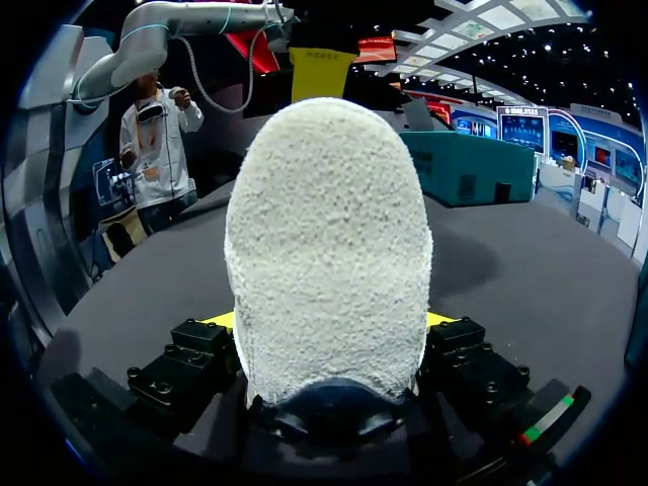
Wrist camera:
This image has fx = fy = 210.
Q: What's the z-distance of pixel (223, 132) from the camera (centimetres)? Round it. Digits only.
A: 221
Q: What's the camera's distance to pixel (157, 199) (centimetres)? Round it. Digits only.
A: 88
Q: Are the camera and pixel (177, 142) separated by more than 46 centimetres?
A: Yes
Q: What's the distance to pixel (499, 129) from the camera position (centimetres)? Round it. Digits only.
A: 410
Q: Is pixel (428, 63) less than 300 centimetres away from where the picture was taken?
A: No
